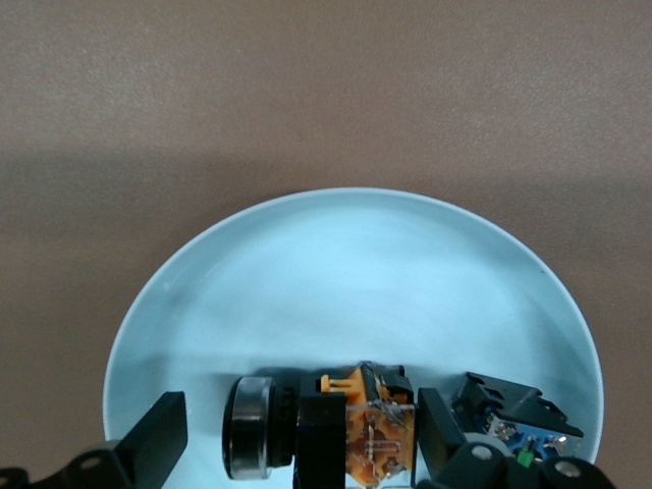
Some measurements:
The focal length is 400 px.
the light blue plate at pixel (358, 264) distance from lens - 14.7 cm
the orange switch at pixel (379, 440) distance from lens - 13.5 cm
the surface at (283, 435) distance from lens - 13.5 cm
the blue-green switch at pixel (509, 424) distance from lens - 13.5 cm
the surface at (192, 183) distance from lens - 14.3 cm
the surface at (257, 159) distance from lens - 14.1 cm
